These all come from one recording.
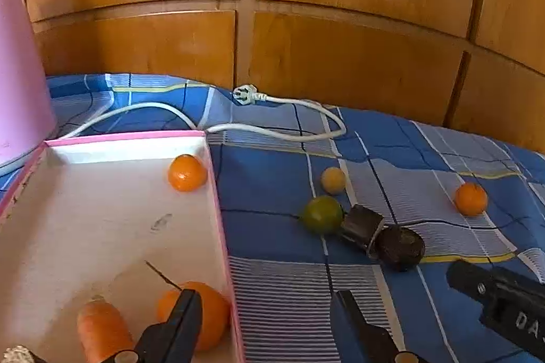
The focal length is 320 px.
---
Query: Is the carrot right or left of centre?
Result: left
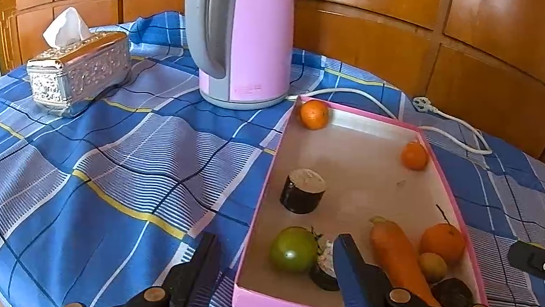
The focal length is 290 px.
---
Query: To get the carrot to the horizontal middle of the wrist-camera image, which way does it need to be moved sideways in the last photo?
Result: left
